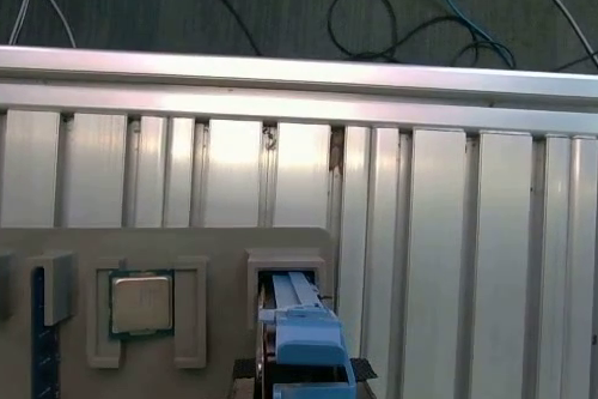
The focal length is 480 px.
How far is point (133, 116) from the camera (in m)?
0.283
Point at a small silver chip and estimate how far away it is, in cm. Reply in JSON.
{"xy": [142, 298], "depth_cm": 25.9}
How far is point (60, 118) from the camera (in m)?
0.280
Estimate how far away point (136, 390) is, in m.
0.266
